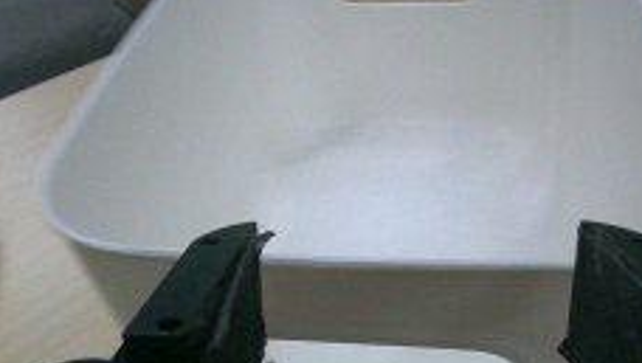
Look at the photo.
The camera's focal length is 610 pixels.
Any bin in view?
yep
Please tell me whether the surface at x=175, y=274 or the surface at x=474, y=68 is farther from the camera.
the surface at x=474, y=68
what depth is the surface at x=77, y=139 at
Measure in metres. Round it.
0.21 m
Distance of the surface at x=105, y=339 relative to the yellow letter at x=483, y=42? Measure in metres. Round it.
not found
